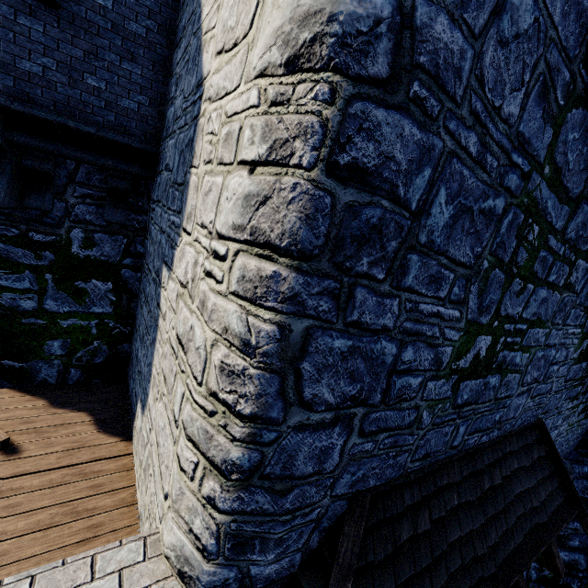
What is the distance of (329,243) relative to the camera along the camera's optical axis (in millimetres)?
1605

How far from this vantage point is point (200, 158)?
8.18 feet

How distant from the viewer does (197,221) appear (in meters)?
2.43

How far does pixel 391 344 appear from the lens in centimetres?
208

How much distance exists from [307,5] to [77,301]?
5.74m

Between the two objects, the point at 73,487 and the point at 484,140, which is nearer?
the point at 484,140

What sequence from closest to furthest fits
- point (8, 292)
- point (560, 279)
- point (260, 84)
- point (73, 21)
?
point (260, 84) → point (560, 279) → point (73, 21) → point (8, 292)

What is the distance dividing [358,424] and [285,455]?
0.61 m

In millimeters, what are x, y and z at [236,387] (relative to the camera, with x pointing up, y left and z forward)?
(-588, 362, 1853)

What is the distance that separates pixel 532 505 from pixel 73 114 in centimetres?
847

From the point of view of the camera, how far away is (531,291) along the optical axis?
2.98 metres

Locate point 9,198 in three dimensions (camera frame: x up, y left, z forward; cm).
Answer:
(135, 402, 416)

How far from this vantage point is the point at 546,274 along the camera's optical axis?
9.91ft

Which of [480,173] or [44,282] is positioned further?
[44,282]

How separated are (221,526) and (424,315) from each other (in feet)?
6.85

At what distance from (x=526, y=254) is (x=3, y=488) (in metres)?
6.39

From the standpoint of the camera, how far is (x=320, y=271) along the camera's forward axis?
5.39 ft

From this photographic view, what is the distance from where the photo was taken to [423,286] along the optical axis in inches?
79.8

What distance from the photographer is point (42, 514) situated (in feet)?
11.4

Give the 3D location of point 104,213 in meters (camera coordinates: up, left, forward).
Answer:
(1.38, 3.25, 5.04)

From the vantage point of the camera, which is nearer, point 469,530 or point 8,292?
point 469,530

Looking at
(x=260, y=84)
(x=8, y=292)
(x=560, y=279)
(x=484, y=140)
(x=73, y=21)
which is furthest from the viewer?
(x=8, y=292)

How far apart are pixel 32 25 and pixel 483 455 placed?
7842mm
